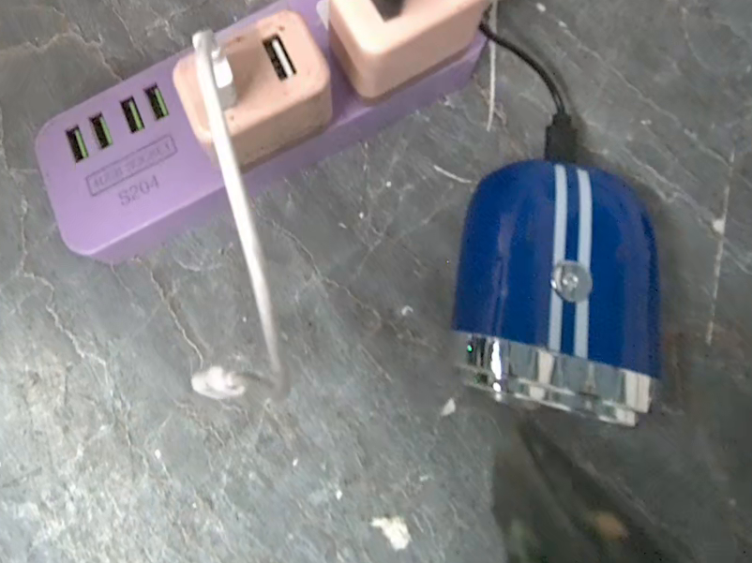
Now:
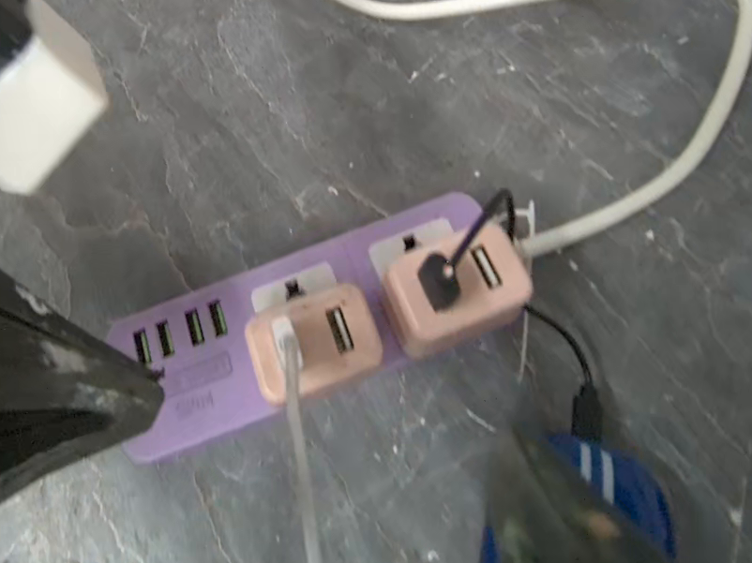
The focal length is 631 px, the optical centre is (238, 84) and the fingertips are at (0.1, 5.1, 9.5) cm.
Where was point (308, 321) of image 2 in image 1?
[242, 52]
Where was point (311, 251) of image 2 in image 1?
[252, 16]
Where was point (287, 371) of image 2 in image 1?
[217, 101]
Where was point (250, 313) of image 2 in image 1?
[178, 62]
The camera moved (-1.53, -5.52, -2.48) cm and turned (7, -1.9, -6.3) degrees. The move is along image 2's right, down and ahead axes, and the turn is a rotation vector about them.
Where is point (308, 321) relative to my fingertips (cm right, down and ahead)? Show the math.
Match in image 1: (242, 52)
Lens distortion: small, but non-square pixels can throw off triangulation
Estimated depth ≈ 19.5 cm
Right of the camera ≈ 2.2 cm
Down from the camera ≈ 6.8 cm
Offset = (right, down, depth) - fingertips = (2.2, 6.8, 19.5) - (0.1, 5.1, 9.5) = (2.1, 1.7, 10.0) cm
Between the fingers? no
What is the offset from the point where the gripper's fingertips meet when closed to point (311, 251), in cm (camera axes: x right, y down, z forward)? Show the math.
Match in image 1: (252, 16)
Lens distortion: small, but non-square pixels can throw off triangulation
Estimated depth ≈ 24.9 cm
Right of the camera ≈ 2.9 cm
Down from the camera ≈ 6.1 cm
Offset = (right, down, depth) - fingertips = (2.9, 6.1, 24.9) - (0.1, 5.1, 9.5) = (2.8, 1.0, 15.4) cm
Between the fingers? no
